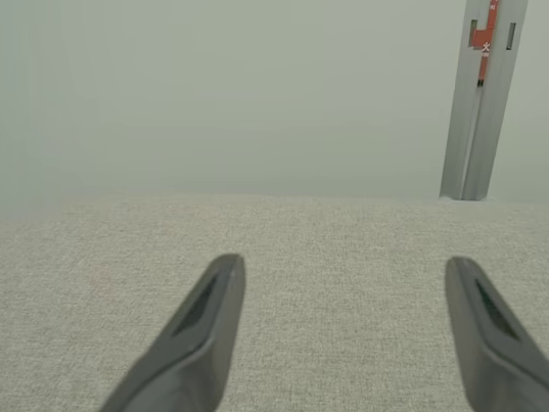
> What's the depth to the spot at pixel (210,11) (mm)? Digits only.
709
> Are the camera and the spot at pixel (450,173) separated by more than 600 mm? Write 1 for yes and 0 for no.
1
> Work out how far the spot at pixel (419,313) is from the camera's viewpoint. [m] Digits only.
0.302
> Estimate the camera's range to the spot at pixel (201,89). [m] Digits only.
0.757
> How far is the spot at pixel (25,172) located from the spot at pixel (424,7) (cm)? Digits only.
67.0
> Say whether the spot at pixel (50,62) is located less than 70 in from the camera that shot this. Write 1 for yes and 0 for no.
1
